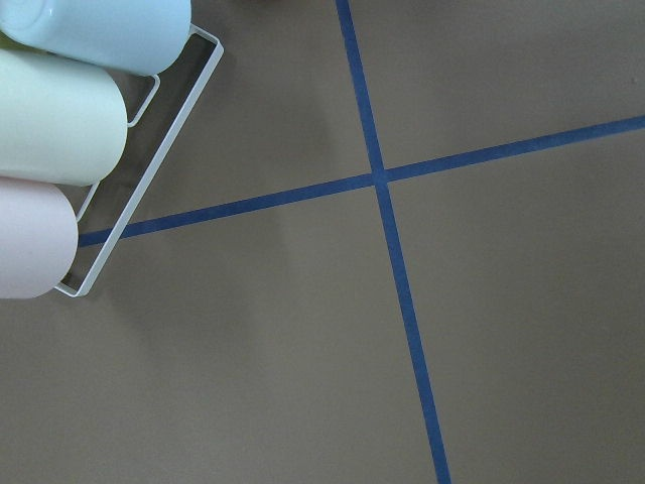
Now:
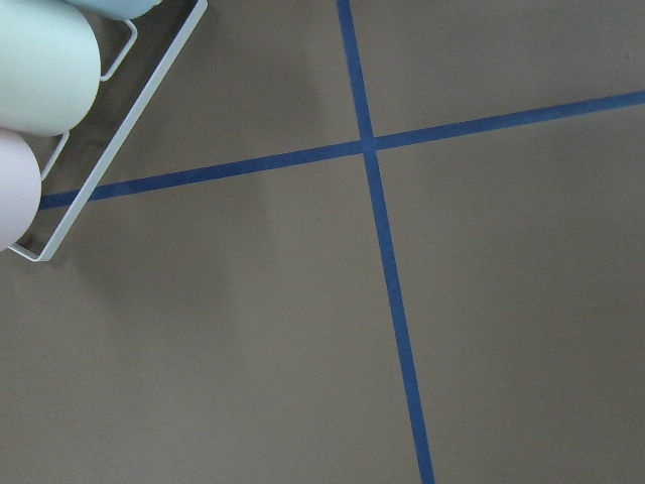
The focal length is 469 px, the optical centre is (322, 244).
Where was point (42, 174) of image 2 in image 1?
[78, 217]
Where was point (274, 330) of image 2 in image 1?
[295, 356]
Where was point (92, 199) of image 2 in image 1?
[123, 236]
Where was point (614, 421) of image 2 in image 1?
[631, 441]
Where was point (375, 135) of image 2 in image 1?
[385, 168]
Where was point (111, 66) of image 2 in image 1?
[137, 113]
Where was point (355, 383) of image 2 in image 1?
[373, 406]
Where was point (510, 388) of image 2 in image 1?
[525, 409]
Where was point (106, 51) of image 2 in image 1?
[131, 99]
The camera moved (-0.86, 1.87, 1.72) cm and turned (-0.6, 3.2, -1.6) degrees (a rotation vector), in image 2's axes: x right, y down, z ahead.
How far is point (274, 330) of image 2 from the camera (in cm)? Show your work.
In image 1: (295, 356)
Lens distortion: small
Corrected for the turn = (295, 356) rotated by (0.6, -3.2, 1.6) degrees = (266, 350)
Shift in y = 350 - 330 = 20 px
Pixels from centre = 350 - 244 = 106 px
Depth = (focal length * move down - pixels from centre * move ahead) / shift = (469 * 1.87 - 106 * 1.72) / 20 = (877.03 - 182.32) / 20 = 694.71 / 20 = 34.7 cm
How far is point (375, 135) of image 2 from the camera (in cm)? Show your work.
In image 1: (385, 168)
Lens distortion: small
Corrected for the turn = (385, 168) rotated by (0.6, -3.2, 1.6) degrees = (361, 165)
Shift in y = 165 - 135 = 30 px
Pixels from centre = 165 - 244 = -79 px
Depth = (focal length * move down - pixels from centre * move ahead) / shift = (469 * 1.87 - (-79) * 1.72) / 30 = (877.03 - (-135.88)) / 30 = 1012.91 / 30 = 33.8 cm
